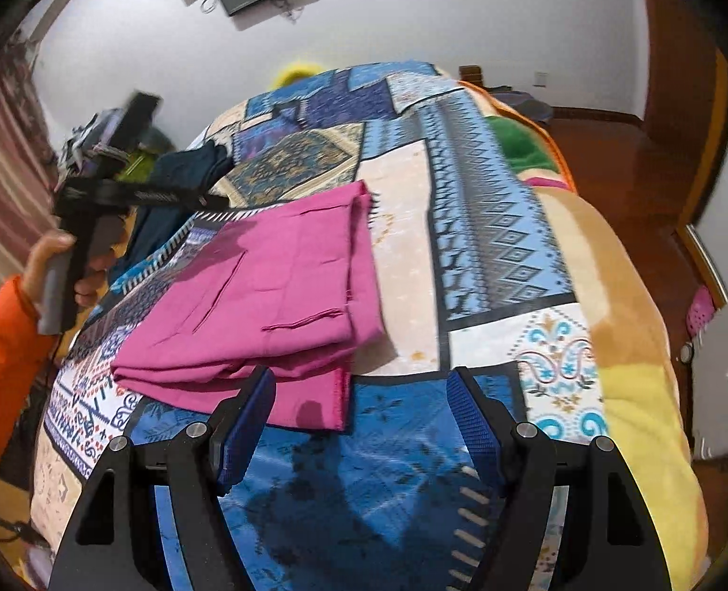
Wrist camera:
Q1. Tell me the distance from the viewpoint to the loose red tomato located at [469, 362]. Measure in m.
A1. I can't answer that: there isn't a loose red tomato in the photo.

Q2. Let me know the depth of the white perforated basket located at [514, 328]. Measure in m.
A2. I don't see any white perforated basket in this image.

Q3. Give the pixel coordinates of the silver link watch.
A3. I'd need a view that shows the silver link watch, and this one doesn't.

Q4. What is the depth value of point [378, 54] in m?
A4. Maybe 1.052 metres.

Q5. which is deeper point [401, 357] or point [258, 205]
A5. Point [258, 205] is farther.

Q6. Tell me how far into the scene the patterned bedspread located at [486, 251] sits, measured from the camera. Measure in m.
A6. Around 0.181 metres.

